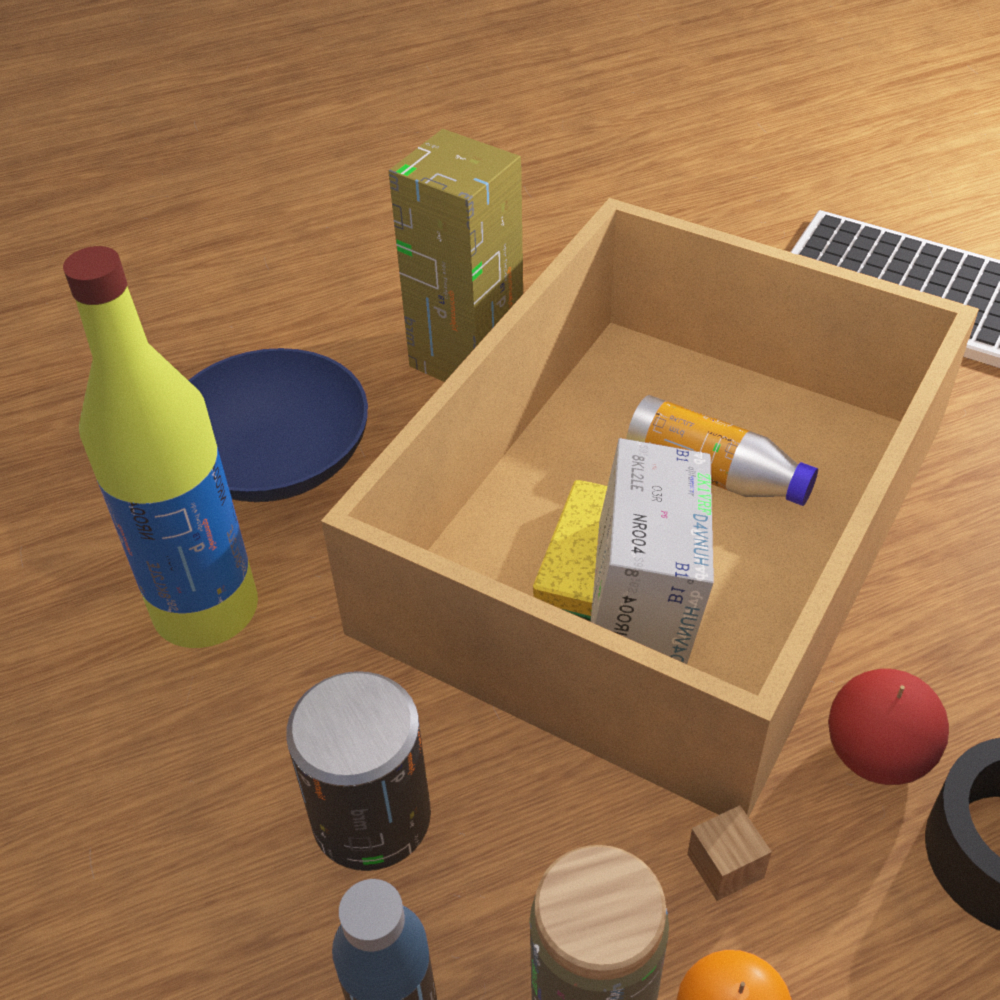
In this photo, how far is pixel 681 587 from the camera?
753 millimetres

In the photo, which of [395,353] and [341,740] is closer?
[341,740]

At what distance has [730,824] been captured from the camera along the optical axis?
72.8 centimetres

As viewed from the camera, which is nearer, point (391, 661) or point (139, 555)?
point (139, 555)

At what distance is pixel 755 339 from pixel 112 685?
564mm

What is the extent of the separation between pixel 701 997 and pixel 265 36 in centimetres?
120.6

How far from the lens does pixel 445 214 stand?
91.0 cm

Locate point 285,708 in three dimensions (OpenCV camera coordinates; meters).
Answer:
(-0.143, 0.139, 0.830)

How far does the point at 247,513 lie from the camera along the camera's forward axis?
37.40 inches

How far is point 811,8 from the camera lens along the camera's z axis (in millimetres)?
1469

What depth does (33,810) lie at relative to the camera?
784 millimetres

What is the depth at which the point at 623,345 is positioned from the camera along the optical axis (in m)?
1.06

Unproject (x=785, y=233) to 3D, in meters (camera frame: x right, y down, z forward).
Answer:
(0.269, -0.251, 1.172)

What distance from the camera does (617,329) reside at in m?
1.08

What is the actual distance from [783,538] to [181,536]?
43.0cm

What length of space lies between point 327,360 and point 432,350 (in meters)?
0.09

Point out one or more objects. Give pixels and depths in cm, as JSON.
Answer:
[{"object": "jar", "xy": [598, 928], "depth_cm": 57.6}, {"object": "cube", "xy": [728, 853], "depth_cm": 71.6}]
